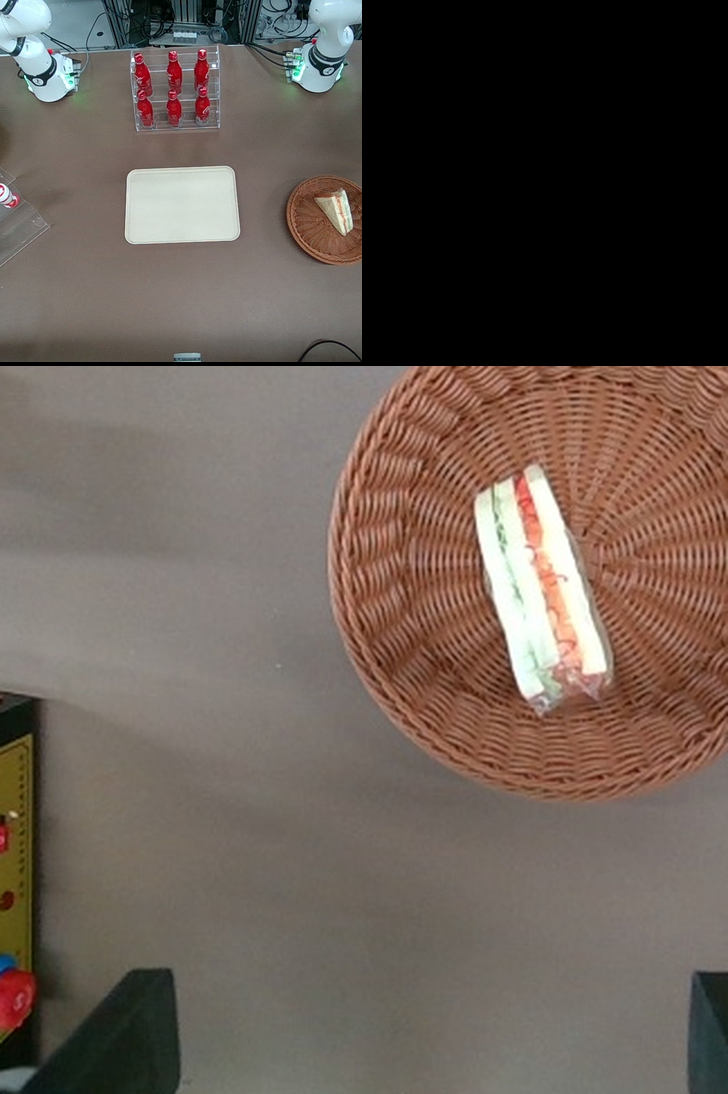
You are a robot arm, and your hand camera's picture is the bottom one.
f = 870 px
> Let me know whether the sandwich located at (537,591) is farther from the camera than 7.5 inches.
Yes
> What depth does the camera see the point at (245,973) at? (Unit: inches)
27.4
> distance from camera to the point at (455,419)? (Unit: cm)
52.8
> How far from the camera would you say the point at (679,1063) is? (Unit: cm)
63.3
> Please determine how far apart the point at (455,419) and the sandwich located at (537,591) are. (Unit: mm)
137
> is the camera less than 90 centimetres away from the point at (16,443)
Yes
